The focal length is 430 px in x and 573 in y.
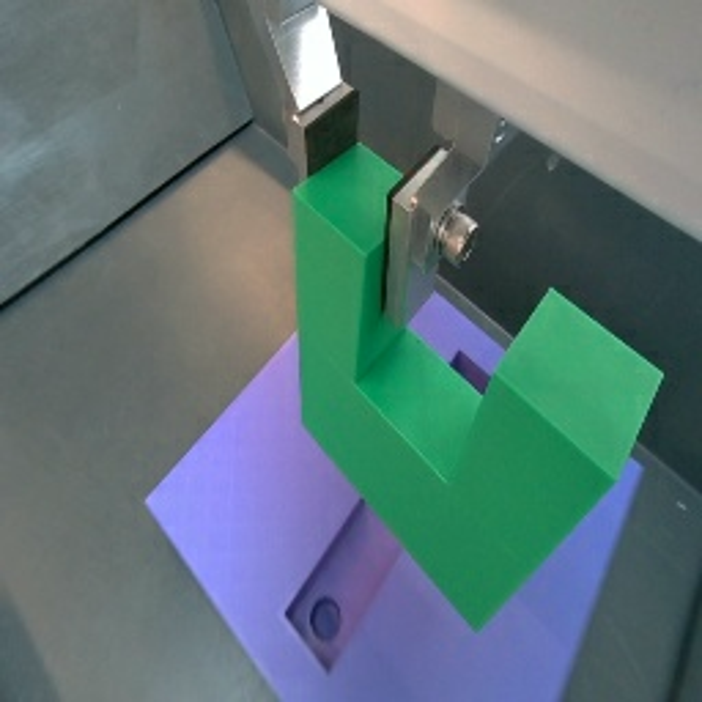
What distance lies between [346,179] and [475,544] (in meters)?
0.099

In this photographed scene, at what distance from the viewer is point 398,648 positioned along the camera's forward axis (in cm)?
23.2

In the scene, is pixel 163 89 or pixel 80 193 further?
pixel 163 89

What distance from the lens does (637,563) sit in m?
0.311

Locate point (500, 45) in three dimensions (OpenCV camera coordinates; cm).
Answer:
(2.5, -3.7, 6.8)

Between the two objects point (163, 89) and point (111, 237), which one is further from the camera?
point (163, 89)

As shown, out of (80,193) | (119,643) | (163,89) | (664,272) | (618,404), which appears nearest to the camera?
(618,404)

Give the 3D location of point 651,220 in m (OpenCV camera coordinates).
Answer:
(0.211, -0.067, 0.290)

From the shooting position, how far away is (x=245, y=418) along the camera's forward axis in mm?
287

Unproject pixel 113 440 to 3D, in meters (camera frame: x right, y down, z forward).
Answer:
(-0.179, 0.052, 0.332)

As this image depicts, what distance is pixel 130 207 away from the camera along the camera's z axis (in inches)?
17.06

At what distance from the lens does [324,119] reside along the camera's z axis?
0.130 m

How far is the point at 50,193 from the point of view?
395mm

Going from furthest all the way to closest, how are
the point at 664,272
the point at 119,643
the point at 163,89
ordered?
the point at 163,89 > the point at 664,272 > the point at 119,643

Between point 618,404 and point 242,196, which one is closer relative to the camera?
point 618,404

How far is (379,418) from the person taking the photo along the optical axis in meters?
0.151

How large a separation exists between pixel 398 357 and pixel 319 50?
0.269ft

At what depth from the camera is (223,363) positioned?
1.204ft

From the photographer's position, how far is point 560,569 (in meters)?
0.254

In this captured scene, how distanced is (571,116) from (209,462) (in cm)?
25.2

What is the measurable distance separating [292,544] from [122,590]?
0.129m

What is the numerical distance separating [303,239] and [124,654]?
25.2cm

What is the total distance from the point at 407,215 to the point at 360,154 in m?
0.040
